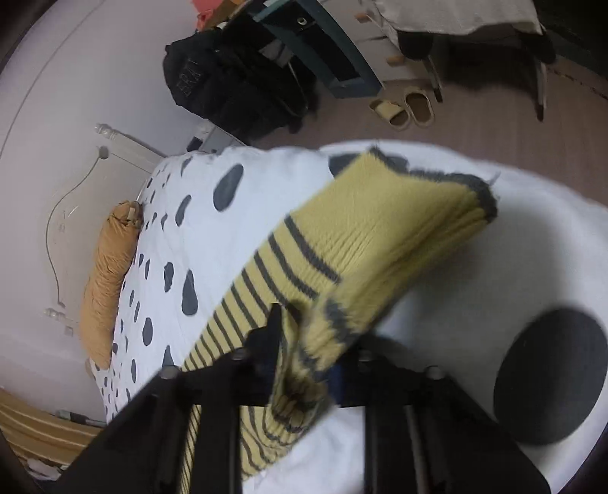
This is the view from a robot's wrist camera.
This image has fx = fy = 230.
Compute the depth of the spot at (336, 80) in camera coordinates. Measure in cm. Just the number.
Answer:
103.8
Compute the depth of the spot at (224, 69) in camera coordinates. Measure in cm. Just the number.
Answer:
87.2
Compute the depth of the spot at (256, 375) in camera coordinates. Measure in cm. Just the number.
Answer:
7.5
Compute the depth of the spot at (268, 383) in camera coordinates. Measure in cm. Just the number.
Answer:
7.2
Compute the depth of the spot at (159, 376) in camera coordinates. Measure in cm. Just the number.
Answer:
6.3
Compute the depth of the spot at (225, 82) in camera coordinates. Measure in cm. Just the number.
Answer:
95.3
